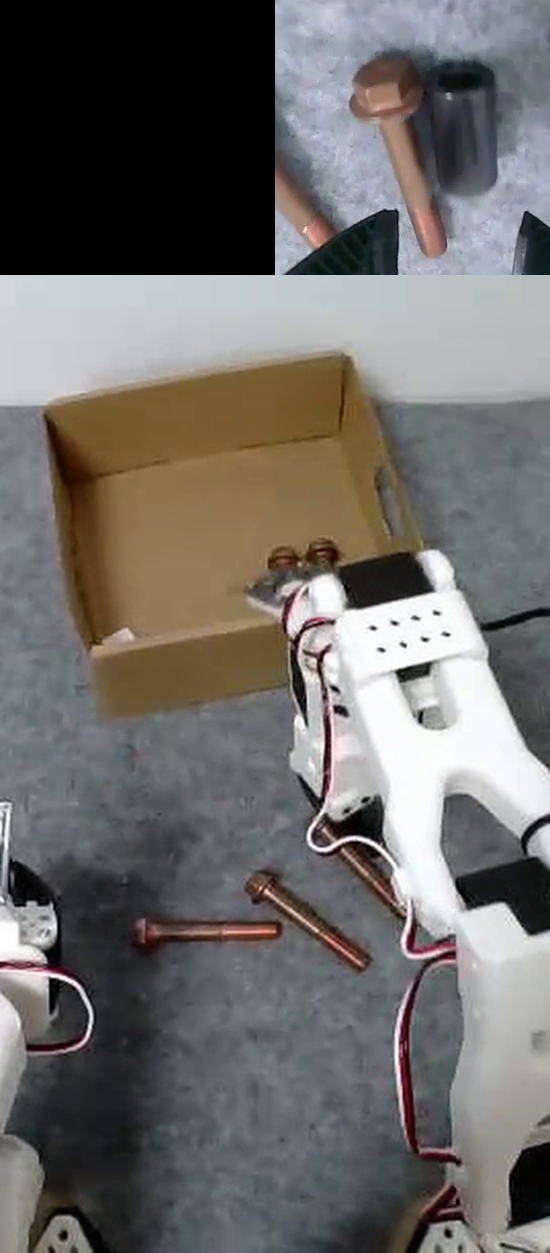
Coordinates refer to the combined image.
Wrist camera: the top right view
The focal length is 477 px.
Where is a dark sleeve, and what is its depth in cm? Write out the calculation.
Pixel: (462, 127)
Endpoints: (461, 60), (463, 195)
Size in pixels = sqrt((463 - 461)^2 + (195 - 60)^2) = 135 px
Actual size ≈ 3.8 cm
Depth = focal length * actual size / size in pixels = 477 * 3.8 / 135 = 13.4 cm
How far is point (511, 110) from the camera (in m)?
0.139
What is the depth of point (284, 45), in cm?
13.2
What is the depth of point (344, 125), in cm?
14.6
